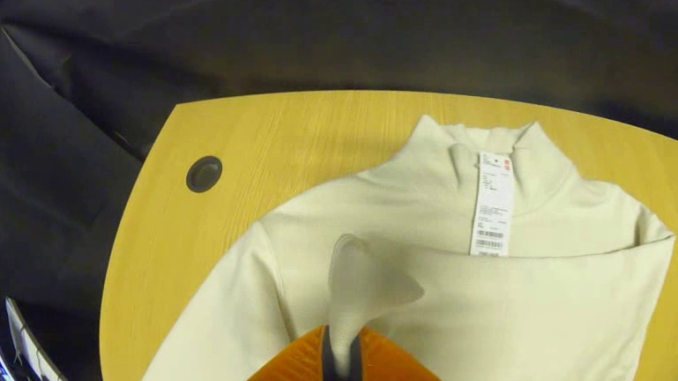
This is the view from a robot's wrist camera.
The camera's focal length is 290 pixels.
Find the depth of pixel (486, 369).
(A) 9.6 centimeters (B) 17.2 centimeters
B
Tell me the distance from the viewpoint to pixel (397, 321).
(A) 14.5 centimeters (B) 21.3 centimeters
B
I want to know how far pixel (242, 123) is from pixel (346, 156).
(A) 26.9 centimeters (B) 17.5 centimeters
B
